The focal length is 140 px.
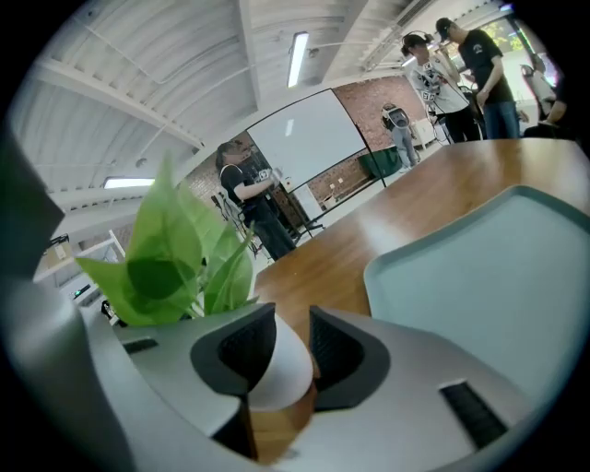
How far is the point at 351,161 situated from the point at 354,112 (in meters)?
1.29

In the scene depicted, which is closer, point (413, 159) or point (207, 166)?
point (413, 159)

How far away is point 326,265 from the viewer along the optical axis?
273 millimetres

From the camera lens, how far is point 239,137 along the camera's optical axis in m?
2.50

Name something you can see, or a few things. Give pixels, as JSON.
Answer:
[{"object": "tray", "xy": [479, 277]}]

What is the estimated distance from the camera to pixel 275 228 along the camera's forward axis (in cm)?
118.4

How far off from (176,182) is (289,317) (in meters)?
3.89

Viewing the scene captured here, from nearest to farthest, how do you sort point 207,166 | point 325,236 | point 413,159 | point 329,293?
point 329,293 → point 325,236 → point 413,159 → point 207,166

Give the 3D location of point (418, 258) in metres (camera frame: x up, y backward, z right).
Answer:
(-0.033, -0.155, 0.170)

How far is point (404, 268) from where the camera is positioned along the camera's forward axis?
160 millimetres

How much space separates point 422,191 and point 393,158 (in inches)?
126.92

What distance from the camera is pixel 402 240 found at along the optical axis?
206mm

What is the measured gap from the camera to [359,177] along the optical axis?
2964 millimetres

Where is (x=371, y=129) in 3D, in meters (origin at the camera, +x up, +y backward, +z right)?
(2.556, -2.660, 1.864)

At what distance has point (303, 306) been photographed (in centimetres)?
21.9

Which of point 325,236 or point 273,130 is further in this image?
point 273,130

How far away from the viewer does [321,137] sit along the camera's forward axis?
139.8 cm

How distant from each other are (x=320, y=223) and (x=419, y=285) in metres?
2.46
